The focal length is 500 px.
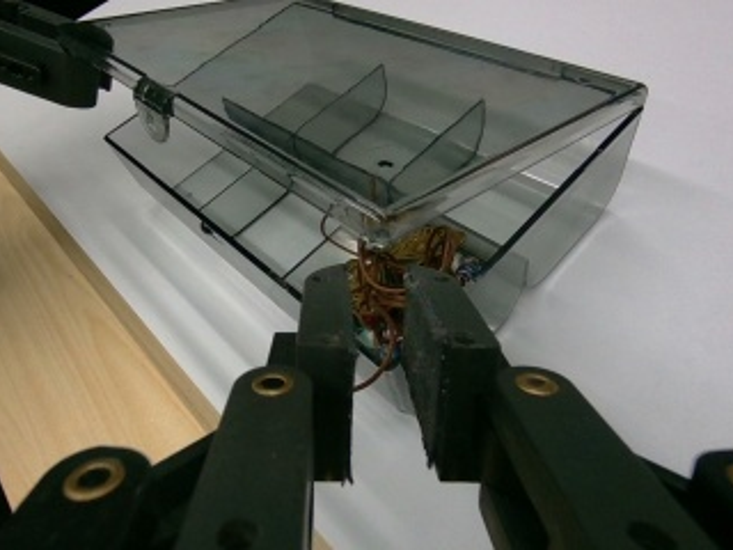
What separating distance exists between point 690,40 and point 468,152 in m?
0.192

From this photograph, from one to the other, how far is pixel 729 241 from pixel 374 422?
0.453 feet

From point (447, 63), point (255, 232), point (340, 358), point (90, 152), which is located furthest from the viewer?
point (90, 152)

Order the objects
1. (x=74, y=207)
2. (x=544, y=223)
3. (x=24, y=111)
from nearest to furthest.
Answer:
(x=544, y=223) → (x=74, y=207) → (x=24, y=111)

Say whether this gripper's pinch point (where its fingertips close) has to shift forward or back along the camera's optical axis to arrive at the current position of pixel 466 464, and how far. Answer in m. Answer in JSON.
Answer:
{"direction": "back", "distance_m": 0.039}

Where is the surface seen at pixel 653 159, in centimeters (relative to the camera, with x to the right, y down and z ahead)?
(11.6, -4.7, 20.8)

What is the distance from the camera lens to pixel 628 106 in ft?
0.539

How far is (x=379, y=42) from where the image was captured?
0.703 feet

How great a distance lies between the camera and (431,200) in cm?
10.5

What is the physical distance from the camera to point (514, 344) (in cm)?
17.2

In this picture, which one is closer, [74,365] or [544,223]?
[544,223]

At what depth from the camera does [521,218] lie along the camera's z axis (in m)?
0.202

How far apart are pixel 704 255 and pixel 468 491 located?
11.6 centimetres

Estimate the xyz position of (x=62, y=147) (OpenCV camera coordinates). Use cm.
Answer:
(-19.6, -8.2, 30.8)

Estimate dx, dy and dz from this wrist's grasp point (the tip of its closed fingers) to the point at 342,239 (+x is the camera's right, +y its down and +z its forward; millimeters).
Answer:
(-12, -21, 98)

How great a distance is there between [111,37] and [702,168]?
246 mm

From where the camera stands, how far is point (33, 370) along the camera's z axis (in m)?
0.233

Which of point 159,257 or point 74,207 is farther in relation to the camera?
point 74,207

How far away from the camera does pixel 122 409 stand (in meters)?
0.210

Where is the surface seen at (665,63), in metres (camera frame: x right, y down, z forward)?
(0.140, -0.099, 0.241)

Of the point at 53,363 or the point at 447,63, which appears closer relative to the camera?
the point at 447,63

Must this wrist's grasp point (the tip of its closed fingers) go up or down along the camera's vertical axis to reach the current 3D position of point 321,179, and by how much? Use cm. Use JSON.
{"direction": "up", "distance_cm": 3.0}

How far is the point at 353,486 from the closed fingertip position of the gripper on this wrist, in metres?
0.072

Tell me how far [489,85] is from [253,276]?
0.357 ft

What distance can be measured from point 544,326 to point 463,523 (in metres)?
0.070

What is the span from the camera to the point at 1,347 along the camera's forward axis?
9.67 inches

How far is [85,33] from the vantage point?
0.660ft
